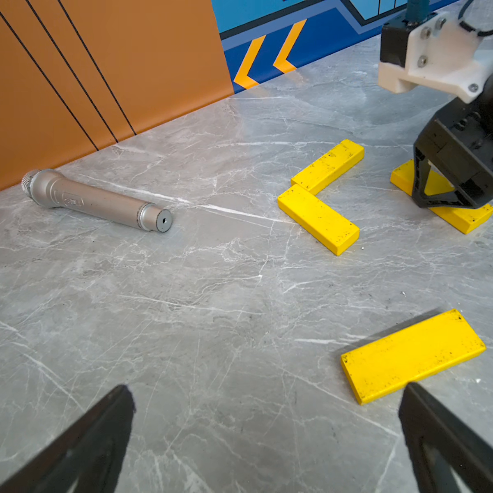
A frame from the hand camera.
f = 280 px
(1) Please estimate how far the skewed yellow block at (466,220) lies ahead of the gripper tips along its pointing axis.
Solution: Looks like 16.3 cm.
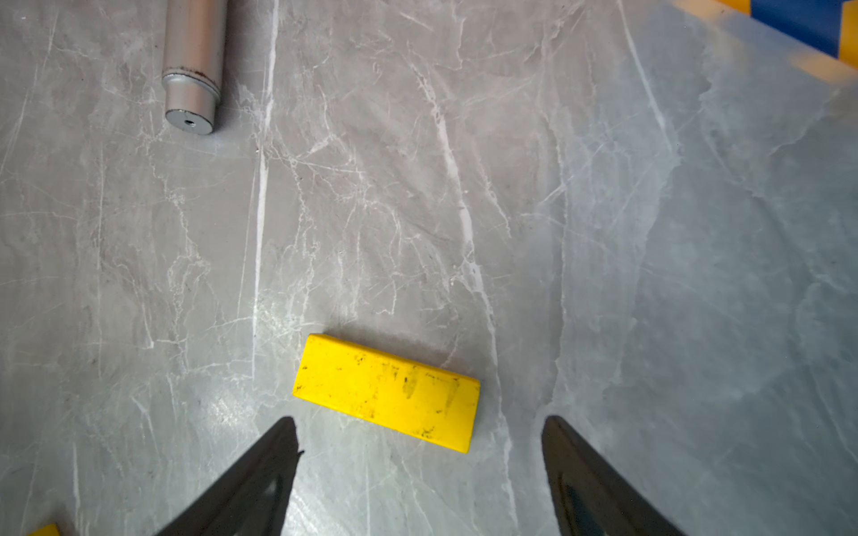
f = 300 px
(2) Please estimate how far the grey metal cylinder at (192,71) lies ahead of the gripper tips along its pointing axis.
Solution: Looks like 15.1 cm.
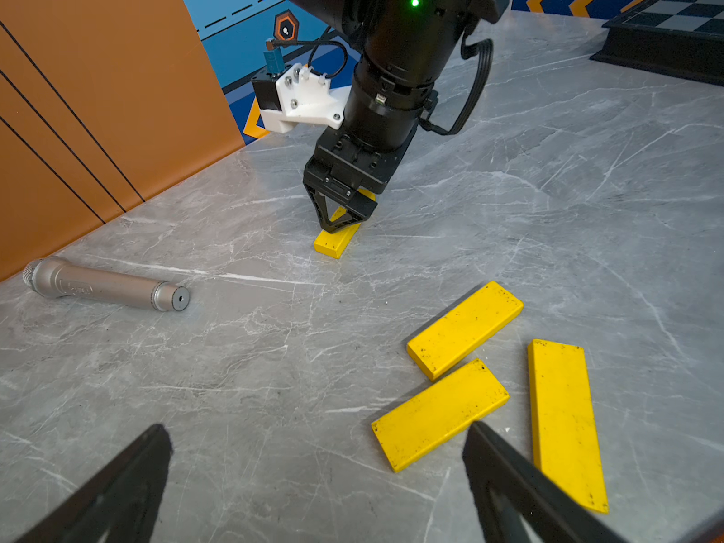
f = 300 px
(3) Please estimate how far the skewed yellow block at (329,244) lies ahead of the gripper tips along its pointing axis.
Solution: Looks like 23.5 cm.
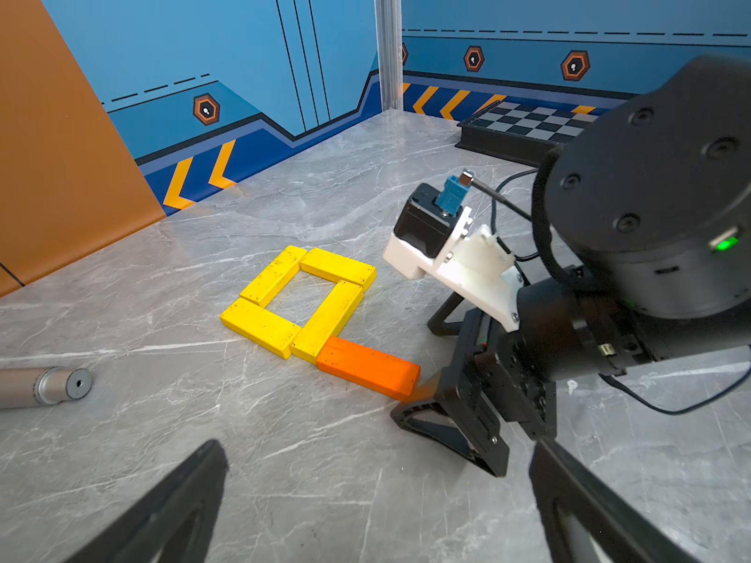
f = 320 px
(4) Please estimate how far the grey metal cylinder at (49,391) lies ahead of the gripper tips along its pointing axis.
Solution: Looks like 13.8 cm.
